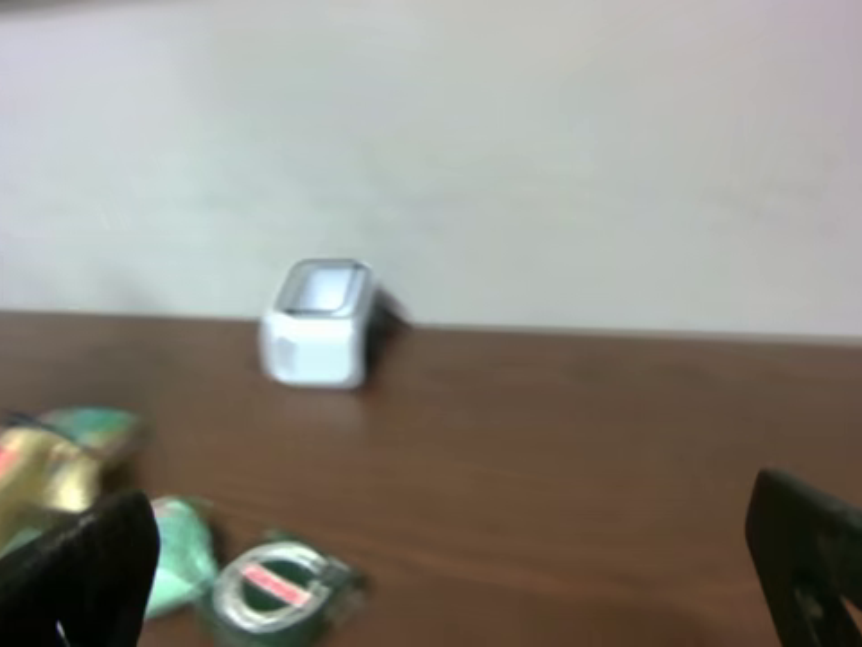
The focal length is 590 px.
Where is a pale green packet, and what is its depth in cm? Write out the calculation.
Position in the image: (185, 568)
Endpoints: (180, 607), (187, 501)
Size in the image = sqrt((187 - 180)**2 + (607 - 501)**2) = 106 px
Real size ~ 6.2 cm
Depth = focal length * real size / size in the image = 590 * 6.2 / 106 = 34.5 cm
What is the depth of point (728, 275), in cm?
56.2
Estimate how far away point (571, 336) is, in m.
0.601
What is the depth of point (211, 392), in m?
0.542
